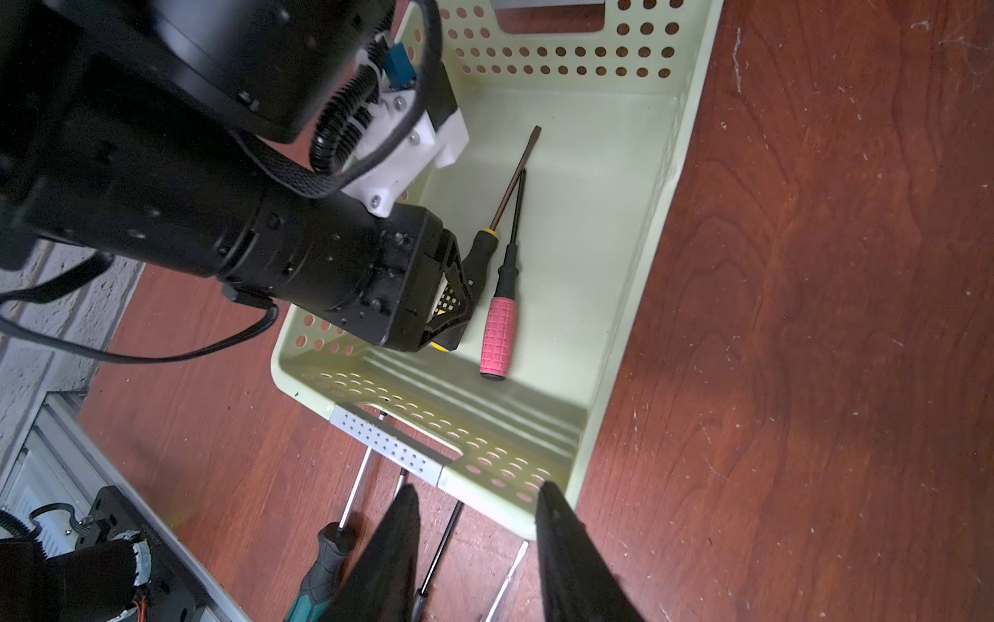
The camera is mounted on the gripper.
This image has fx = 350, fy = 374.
> lateral delta fingertips to the screwdriver at (502, 316)
Answer in a sentence.
It's 0.5 inches to the right.
